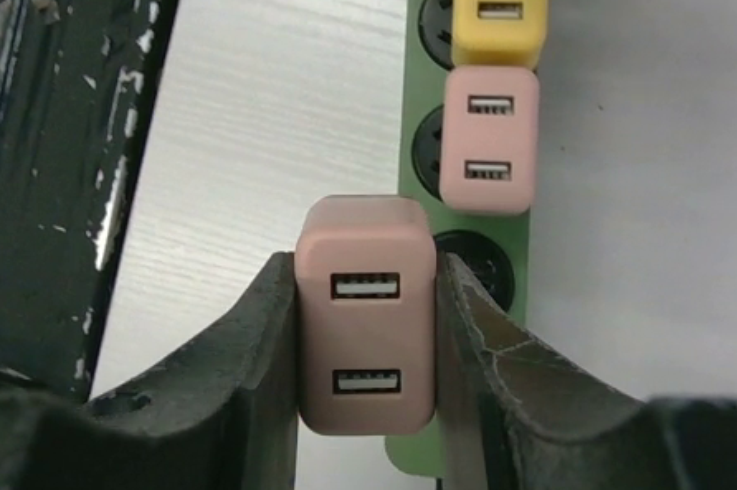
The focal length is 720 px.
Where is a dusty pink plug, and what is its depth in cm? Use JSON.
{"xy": [364, 340], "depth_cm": 12.7}
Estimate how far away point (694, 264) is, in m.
0.26
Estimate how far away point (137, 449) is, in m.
0.04
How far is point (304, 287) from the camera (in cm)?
12.4
